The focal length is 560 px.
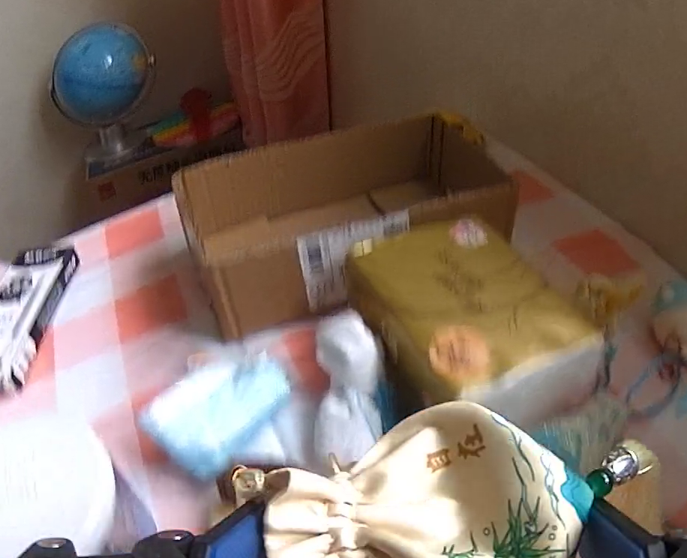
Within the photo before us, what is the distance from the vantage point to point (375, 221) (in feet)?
1.159

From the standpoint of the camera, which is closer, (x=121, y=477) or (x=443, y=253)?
(x=121, y=477)

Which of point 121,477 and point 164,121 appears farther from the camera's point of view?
point 164,121

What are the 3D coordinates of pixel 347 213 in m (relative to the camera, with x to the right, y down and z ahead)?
(0.003, -0.056, 0.477)

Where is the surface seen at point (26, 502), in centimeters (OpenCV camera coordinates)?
(-14.9, 9.2, 21.2)

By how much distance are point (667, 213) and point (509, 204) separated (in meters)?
0.142

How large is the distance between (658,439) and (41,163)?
132.0 cm

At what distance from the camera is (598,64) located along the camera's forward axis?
1.383ft

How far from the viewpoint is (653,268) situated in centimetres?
39.9

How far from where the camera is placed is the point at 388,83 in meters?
0.789

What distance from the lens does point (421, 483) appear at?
132 mm

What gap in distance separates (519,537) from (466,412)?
35 mm

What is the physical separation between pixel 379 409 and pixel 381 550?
6.82 inches

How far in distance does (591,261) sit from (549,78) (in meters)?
0.196

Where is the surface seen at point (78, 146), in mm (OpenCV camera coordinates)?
(-627, -328, 1192)

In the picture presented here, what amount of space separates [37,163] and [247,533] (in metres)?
1.308

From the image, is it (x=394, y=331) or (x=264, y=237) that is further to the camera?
(x=264, y=237)

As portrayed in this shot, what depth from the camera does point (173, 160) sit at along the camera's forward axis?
1.078 m

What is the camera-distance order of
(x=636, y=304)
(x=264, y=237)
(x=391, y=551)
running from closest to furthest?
(x=391, y=551) → (x=636, y=304) → (x=264, y=237)

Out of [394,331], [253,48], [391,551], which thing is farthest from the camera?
[253,48]

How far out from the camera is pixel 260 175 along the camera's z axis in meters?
0.449

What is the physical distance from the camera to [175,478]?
0.966 feet

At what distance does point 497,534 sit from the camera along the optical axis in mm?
117
